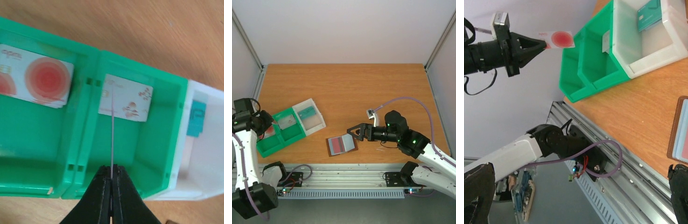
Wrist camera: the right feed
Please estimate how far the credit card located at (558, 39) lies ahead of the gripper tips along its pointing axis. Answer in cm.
Approx. 40.5 cm.

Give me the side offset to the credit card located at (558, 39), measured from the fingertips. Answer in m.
Should be 0.056 m to the left.

